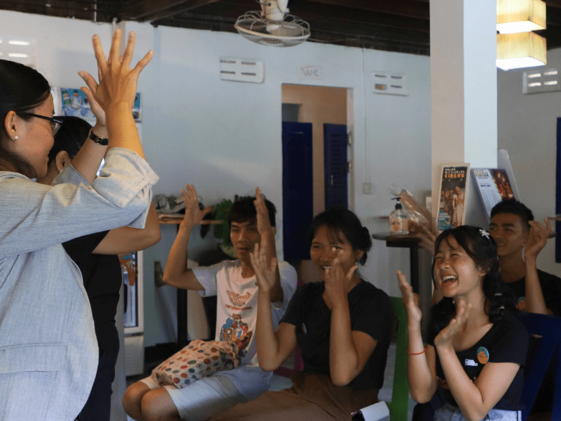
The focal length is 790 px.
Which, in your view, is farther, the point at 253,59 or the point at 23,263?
the point at 253,59

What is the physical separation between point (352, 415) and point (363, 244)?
577mm

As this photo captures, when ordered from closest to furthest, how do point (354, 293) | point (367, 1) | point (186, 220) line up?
point (354, 293), point (186, 220), point (367, 1)

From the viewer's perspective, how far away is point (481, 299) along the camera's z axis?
2.31 metres

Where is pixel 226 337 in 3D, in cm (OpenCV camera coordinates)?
(-22, 52, 327)

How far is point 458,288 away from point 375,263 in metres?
5.10

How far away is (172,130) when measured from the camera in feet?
20.5

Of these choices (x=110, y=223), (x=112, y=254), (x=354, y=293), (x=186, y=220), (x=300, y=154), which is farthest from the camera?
(x=300, y=154)

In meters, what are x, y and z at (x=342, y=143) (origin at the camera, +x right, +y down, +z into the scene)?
(0.59, -0.64, 7.53)

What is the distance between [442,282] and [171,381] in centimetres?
127

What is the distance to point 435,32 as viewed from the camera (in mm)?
3464

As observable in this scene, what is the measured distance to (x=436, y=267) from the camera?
7.68ft

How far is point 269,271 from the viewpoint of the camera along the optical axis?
2768 millimetres

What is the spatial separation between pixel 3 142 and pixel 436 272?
1402 mm

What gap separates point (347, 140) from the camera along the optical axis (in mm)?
7430

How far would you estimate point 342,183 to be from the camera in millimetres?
7360

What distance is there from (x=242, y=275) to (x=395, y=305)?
805 millimetres

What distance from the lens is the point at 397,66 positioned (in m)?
7.41

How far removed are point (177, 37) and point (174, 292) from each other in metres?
2.02

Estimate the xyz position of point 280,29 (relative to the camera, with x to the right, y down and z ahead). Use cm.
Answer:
(0, -104, 452)

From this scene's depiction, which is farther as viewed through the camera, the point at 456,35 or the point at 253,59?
the point at 253,59

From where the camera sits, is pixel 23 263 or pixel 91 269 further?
pixel 91 269

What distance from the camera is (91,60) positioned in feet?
19.5
